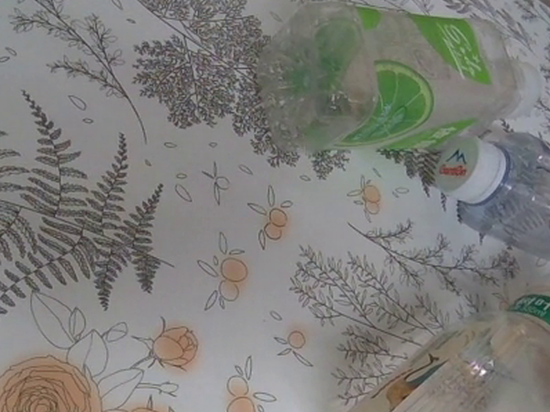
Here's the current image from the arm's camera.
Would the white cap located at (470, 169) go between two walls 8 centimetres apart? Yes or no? Yes
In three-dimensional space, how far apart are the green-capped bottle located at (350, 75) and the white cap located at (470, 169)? Approx. 8.9 centimetres
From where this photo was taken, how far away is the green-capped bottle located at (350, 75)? Approx. 22.3 centimetres
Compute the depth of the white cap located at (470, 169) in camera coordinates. Approx. 26.8 centimetres
